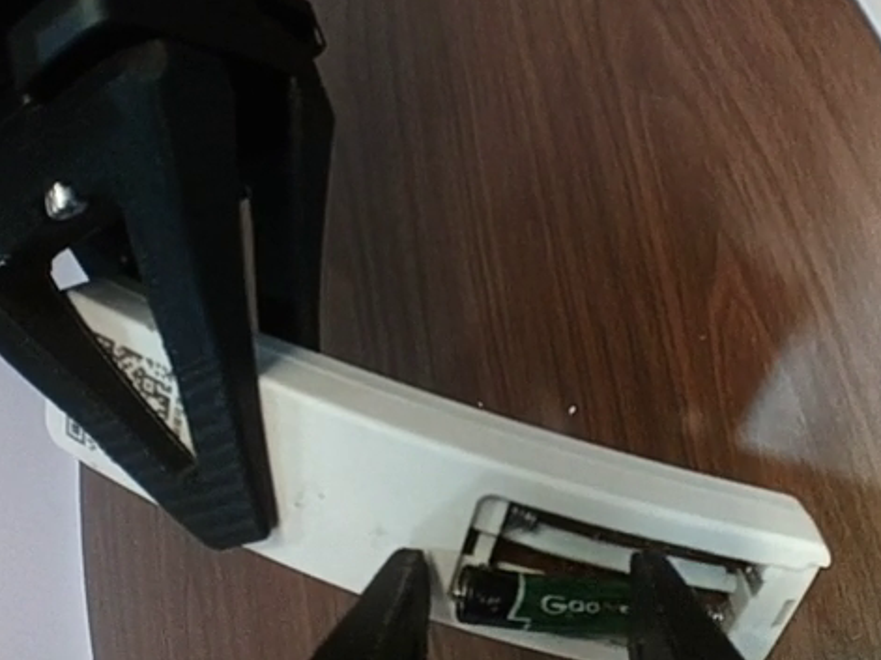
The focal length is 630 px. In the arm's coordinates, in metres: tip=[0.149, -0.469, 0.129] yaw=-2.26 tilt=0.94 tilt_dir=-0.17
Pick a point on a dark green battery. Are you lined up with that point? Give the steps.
Dark green battery: at (565, 606)
Going straight down, the gripper lands at: (527, 579)
Offset right in the image ≈ 0.004 m
Offset up in the image ≈ -0.005 m
Image right, in the arm's axes = (cos(yaw), sin(yaw)) = (cos(-2.26), sin(-2.26)) = (-0.636, -0.772)
Image up, in the arm's axes = (-sin(yaw), cos(yaw)) = (0.772, -0.636)
Move = offset right · image right + offset up · image up = 0.004 · (-0.636, -0.772) + (-0.005) · (0.772, -0.636) = (-0.006, 0.000) m
Target = tip + move = (0.149, -0.469) + (-0.006, 0.000) = (0.143, -0.469) m
Length of the move = √((-0.006)² + 0.000²) = 0.006 m
Lined up (within 0.02 m)? 0.006 < 0.02, so yes
